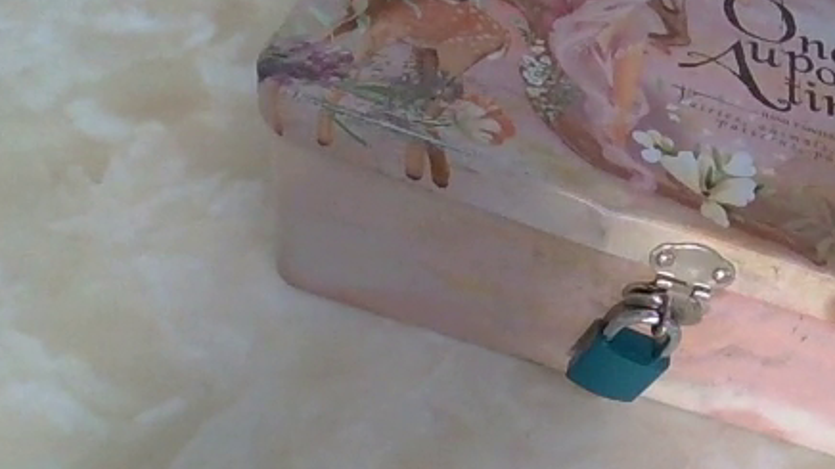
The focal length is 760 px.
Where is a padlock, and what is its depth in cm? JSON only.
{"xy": [621, 362], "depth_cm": 22.3}
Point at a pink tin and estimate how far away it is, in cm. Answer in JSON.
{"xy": [535, 81], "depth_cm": 20.8}
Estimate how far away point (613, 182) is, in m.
0.194
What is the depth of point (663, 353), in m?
0.218
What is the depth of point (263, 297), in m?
0.250
